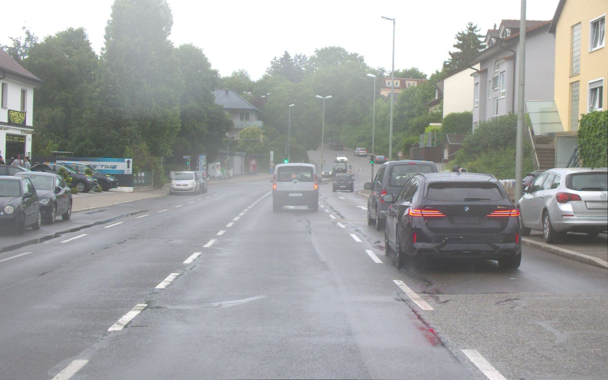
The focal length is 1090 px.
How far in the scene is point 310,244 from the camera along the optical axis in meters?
22.8

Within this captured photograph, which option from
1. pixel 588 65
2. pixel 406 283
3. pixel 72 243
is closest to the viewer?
pixel 406 283

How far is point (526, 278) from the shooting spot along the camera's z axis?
1560 centimetres

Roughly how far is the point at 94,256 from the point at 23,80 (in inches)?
1782

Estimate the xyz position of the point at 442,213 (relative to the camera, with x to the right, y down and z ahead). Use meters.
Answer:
(2.03, 0.40, 15.62)

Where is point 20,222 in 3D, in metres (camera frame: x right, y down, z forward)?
(-6.64, 0.85, 25.61)

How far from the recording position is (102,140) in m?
73.0

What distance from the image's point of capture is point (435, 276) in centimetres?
1574

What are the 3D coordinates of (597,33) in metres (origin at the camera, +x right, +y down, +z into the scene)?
(13.73, -7.06, 50.43)

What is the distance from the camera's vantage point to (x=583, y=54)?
53167 mm

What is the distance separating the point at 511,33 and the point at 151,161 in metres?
25.5

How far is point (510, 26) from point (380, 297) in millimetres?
60165

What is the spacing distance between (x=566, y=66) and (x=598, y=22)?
5.72 meters

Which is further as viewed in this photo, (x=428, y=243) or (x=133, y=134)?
(x=133, y=134)

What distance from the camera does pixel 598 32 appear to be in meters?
50.4

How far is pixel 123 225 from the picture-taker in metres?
30.4

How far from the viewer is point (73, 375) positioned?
26.5ft

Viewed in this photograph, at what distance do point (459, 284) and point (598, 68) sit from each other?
3701 centimetres

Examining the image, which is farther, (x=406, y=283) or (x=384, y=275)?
(x=384, y=275)

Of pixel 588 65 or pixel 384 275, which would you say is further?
pixel 588 65

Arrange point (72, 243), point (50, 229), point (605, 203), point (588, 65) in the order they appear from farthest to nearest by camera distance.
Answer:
point (588, 65) > point (50, 229) > point (72, 243) > point (605, 203)

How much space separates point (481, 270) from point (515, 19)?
188 ft

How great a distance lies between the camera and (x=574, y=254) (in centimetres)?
1920
